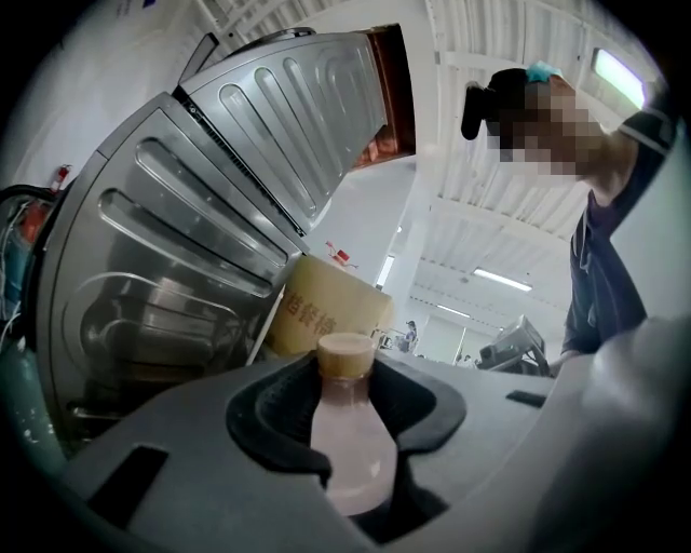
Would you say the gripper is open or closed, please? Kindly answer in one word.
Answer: Open
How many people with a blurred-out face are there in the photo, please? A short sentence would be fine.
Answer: There is one person with a blurred-out face.
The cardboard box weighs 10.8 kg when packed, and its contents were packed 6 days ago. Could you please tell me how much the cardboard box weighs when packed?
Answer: 10.8 kg
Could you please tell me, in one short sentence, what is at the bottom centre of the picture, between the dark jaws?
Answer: It is a small bottle with a pale pinkish body and a tan cap.
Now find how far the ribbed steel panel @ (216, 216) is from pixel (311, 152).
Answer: 0.301 m
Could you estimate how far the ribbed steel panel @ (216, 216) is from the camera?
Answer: 0.248 m
